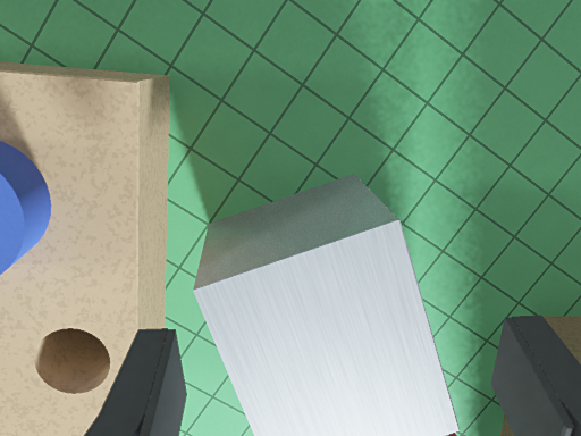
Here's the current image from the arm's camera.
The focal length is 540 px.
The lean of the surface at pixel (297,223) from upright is 0 deg.
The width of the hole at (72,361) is 0.02 metres.
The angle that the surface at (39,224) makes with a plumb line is 0 deg.
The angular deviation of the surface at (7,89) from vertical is 90 deg.
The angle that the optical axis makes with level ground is 73 deg.
